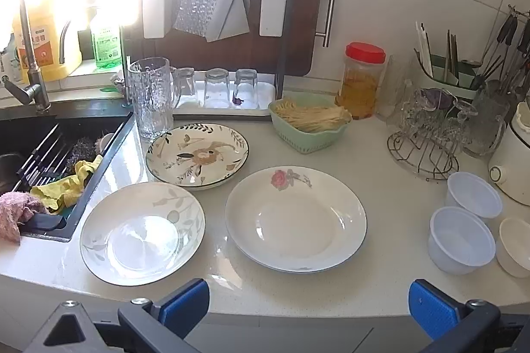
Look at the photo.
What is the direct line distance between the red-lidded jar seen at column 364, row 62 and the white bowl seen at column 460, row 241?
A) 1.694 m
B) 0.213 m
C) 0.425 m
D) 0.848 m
C

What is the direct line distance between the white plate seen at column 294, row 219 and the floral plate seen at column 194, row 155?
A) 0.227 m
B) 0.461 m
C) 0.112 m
A

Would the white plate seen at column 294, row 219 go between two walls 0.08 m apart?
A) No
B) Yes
A

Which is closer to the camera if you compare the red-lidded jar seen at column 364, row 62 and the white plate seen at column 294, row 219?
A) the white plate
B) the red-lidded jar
A

